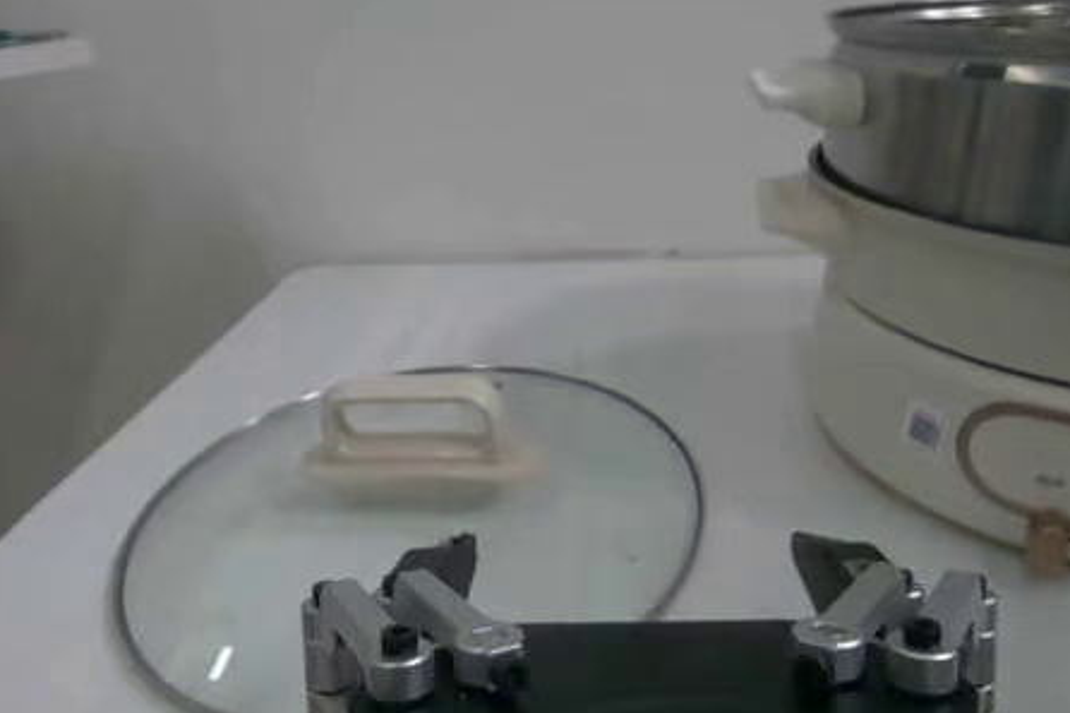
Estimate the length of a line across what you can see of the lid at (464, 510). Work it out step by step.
Physical span ~ 28.3 cm
Edges: (121, 630), (676, 437)
Span in the image = sqrt((676 - 121)**2 + (630 - 437)**2) = 588 px
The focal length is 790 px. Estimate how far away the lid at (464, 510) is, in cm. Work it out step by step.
Distance from the camera = focal length * physical span / span in the image = 790 * 28.3 / 588 = 38.0 cm
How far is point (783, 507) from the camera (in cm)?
39.4
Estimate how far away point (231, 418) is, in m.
0.491
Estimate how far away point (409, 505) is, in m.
0.404
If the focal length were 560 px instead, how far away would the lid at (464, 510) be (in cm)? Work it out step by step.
Distance from the camera = focal length * physical span / span in the image = 560 * 28.3 / 588 = 27.0 cm
